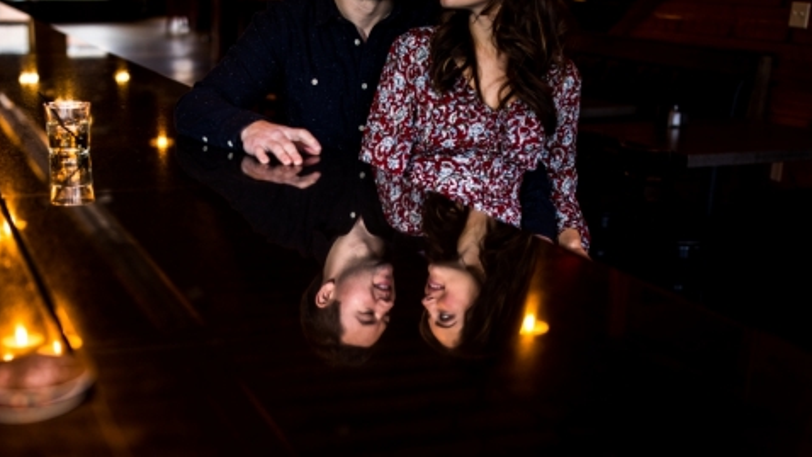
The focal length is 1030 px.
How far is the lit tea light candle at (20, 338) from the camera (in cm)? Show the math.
Edge pixels: (1, 340), (44, 340)
Actual size ~ 3.9 cm
Apparent size = 44 - 1 = 43 px
Depth = focal length * actual size / apparent size = 1030 * 3.9 / 43 = 93.4 cm
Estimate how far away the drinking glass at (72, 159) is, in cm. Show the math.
Edge pixels: (67, 100), (74, 206)
Actual size ~ 18.2 cm
Apparent size = sqrt((74 - 67)**2 + (206 - 100)**2) = 106 px
Depth = focal length * actual size / apparent size = 1030 * 18.2 / 106 = 176.8 cm
